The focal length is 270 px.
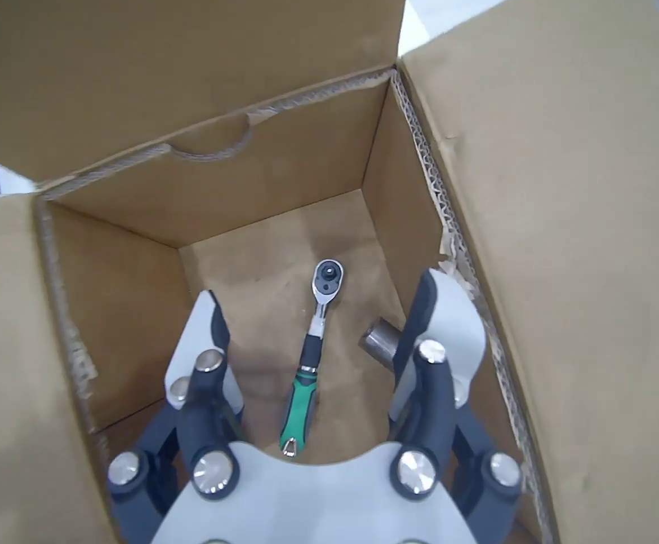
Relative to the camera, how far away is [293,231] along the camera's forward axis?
30.7 cm

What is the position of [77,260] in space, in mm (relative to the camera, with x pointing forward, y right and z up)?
(170, -166, 6)

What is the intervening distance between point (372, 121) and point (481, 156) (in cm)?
9.0

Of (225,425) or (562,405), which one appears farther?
(562,405)

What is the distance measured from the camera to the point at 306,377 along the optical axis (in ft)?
0.88

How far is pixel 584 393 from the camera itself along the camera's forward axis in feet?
0.42

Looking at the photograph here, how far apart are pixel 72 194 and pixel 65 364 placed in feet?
0.34

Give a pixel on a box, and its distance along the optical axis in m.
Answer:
[200,88], 0.133 m

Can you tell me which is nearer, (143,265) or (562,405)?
(562,405)

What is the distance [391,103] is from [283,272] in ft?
0.64

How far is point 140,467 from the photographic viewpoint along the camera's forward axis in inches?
2.66

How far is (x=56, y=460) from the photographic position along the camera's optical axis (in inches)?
5.16

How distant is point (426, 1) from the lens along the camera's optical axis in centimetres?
36.6

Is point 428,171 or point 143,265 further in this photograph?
point 143,265

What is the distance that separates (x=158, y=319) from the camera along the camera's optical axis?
233 millimetres

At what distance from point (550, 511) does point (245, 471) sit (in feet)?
0.59

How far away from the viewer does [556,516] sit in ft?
0.43

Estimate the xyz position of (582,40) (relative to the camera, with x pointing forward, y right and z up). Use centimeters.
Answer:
(12.0, 12.0, 11.0)
